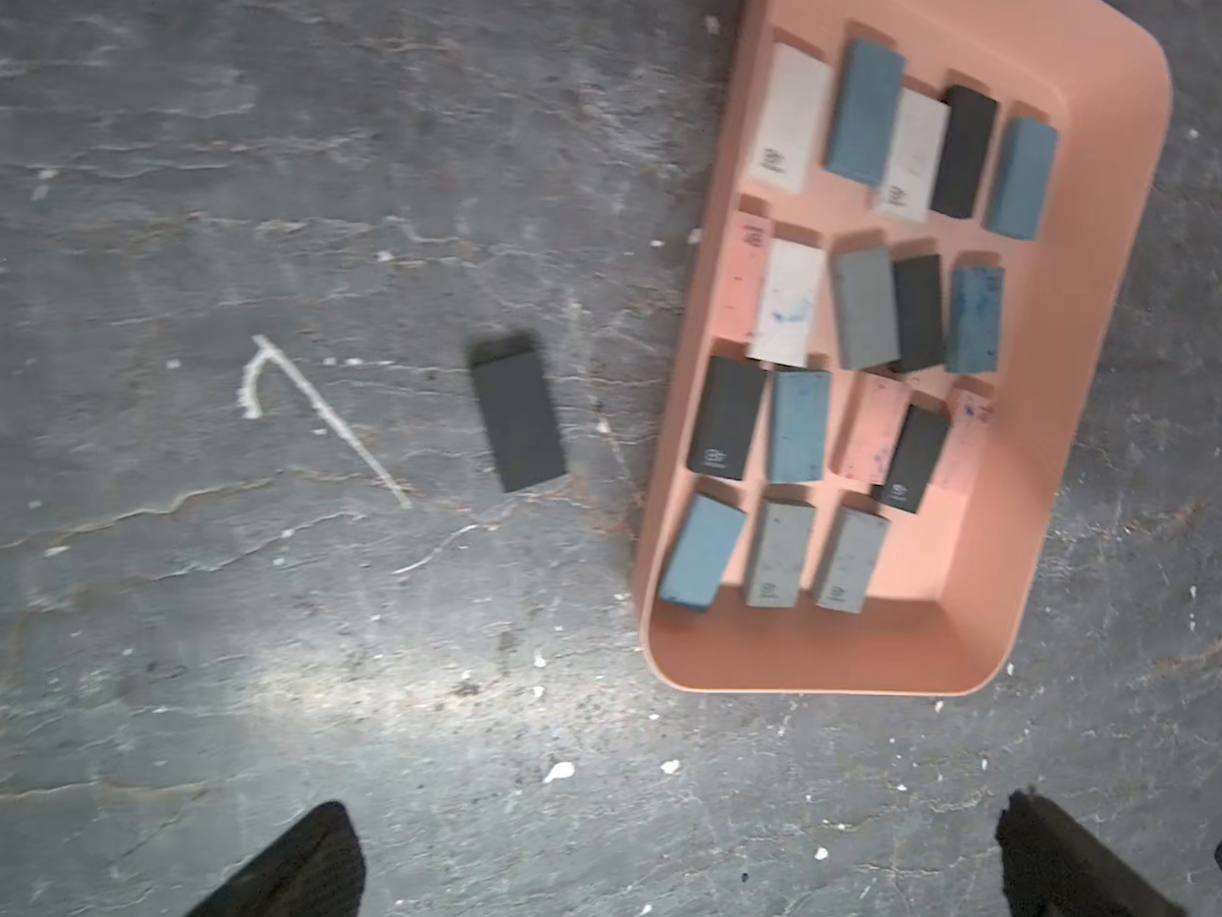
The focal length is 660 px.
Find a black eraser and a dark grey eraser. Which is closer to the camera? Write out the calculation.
Black eraser: at (733, 379), depth ≈ 25.8 cm
Dark grey eraser: at (773, 579), depth ≈ 28.8 cm
Depths: 25.8 < 28.8
Closer to the camera: black eraser
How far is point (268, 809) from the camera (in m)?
0.24
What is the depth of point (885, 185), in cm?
26.1
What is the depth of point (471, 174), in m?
0.22
